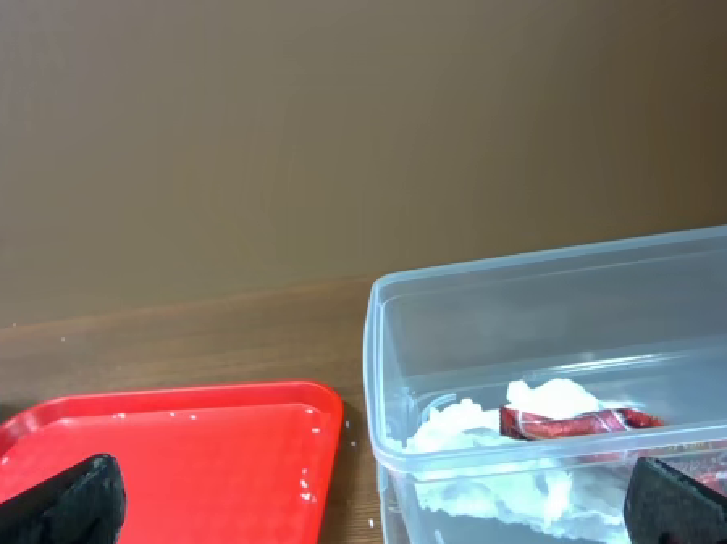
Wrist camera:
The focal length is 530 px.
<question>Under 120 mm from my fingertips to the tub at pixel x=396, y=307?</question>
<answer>no</answer>
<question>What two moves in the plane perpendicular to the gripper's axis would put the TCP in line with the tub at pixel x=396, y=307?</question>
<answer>right: 14 mm and down: 94 mm</answer>
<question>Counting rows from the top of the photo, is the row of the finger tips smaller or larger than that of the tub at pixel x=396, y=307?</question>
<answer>larger</answer>
